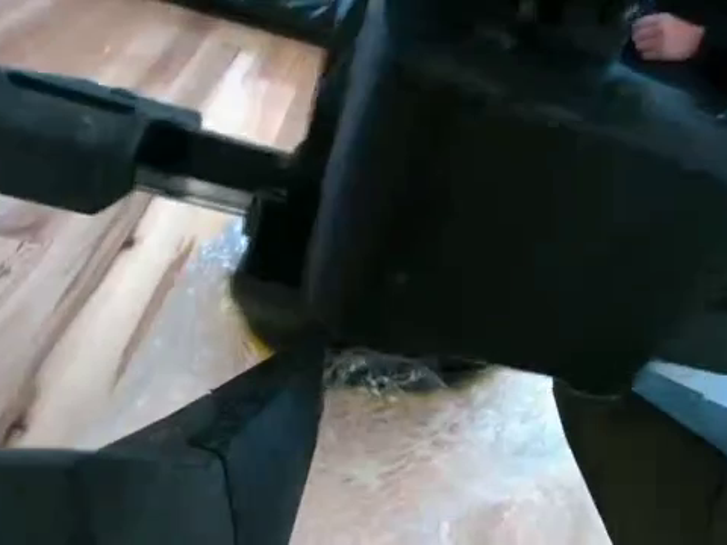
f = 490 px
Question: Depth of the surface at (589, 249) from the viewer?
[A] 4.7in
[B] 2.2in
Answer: [B]

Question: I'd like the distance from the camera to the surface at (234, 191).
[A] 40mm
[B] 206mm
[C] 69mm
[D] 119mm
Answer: [D]

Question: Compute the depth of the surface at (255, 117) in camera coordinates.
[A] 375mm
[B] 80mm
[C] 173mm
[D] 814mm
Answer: [A]

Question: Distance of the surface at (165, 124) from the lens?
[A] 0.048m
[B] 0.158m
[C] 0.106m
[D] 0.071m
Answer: [C]

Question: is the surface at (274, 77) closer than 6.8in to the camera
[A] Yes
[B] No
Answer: [B]

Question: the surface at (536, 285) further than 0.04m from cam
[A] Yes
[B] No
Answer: [A]

